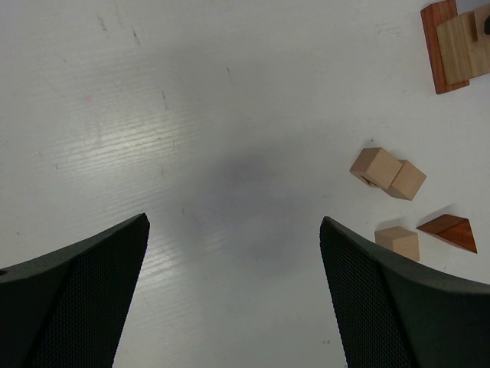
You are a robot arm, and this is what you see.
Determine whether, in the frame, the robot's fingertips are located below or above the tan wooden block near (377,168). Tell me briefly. The robot's fingertips appear below the tan wooden block near (377,168) in the frame.
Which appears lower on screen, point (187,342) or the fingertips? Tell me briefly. In the photo, point (187,342) appears lower than the fingertips.
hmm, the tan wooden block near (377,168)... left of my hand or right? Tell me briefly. Right.
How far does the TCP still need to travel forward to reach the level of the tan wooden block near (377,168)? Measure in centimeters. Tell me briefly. Roughly 11.4 centimeters ahead of the tips.
